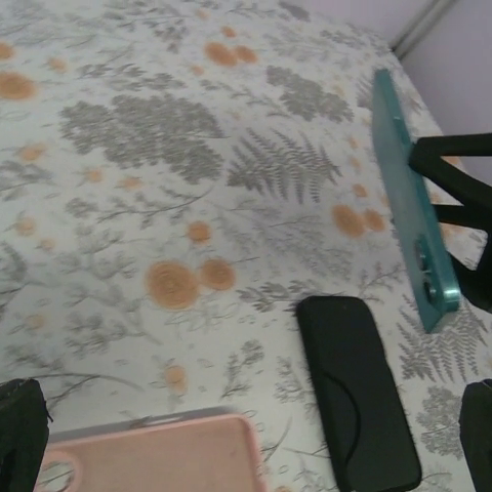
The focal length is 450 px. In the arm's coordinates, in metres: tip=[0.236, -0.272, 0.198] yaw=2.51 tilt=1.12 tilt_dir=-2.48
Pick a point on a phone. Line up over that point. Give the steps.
Phone: at (413, 205)
Spot straight below the gripper: below the picture
Offset right in the picture ≈ 0.110 m
Offset up in the picture ≈ 0.121 m
Picture right, in the arm's axes = (cos(yaw), sin(yaw)) = (cos(2.51), sin(2.51)) = (-0.807, 0.590)
Picture up, in the arm's axes = (-sin(yaw), cos(yaw)) = (-0.590, -0.807)
Move = offset right × picture right + offset up × picture up = 0.110 × (-0.807, 0.590) + 0.121 × (-0.590, -0.807) = (-0.160, -0.033) m
Goal = tip + move = (0.236, -0.272) + (-0.160, -0.033) = (0.076, -0.305) m
Length of the move = √((-0.160)² + (-0.033)²) = 0.163 m
Already lined up (within 0.02 m)? 0.163 ≥ 0.02, so no
